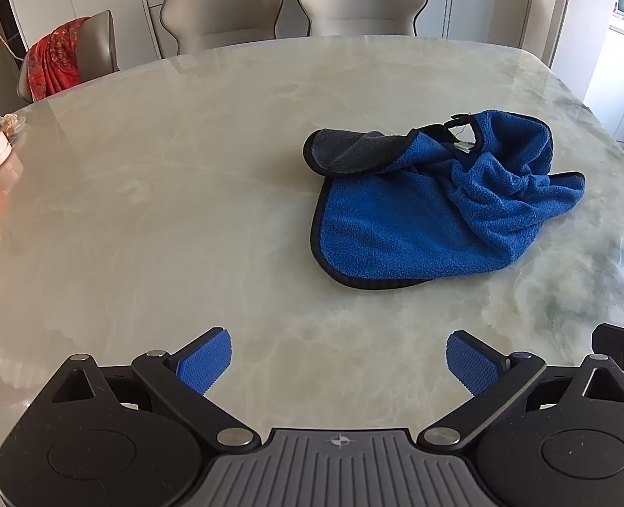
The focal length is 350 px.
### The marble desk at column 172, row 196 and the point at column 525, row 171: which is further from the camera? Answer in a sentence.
Of the marble desk at column 172, row 196 and the point at column 525, row 171, the one with the larger depth is the marble desk at column 172, row 196.

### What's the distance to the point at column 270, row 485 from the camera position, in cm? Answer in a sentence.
The range from the camera to the point at column 270, row 485 is 4.9 centimeters.

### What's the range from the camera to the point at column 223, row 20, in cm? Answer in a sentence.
The point at column 223, row 20 is at a depth of 104.3 centimeters.

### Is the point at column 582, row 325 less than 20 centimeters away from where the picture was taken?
no

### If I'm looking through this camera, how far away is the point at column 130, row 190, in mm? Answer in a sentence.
The camera sees the point at column 130, row 190 at a depth of 407 millimeters.

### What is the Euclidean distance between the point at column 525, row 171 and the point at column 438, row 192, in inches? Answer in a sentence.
From the point at column 525, row 171 to the point at column 438, row 192 it is 4.4 inches.

